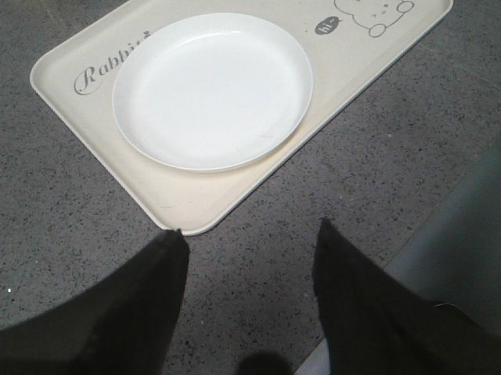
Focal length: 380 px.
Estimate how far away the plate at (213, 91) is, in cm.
35.1
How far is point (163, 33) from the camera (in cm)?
39.2
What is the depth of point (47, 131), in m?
0.37
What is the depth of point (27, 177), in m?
0.35
